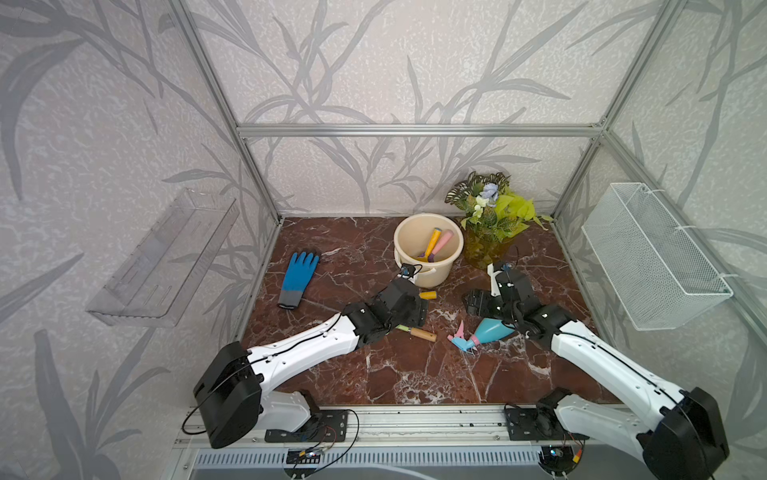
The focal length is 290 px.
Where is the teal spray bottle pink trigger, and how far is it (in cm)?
(490, 329), 85.6 cm
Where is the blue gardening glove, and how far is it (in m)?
(299, 271), 1.045 m
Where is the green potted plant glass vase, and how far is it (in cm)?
(494, 214), 93.8 cm
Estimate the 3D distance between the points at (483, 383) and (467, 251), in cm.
43.7
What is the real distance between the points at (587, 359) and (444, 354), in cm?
43.9
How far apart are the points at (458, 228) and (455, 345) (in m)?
0.360
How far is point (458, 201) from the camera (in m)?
0.993
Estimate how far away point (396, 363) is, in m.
0.854
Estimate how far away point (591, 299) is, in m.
1.038
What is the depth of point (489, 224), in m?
0.948
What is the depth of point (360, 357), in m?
0.863
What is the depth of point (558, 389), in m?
0.688
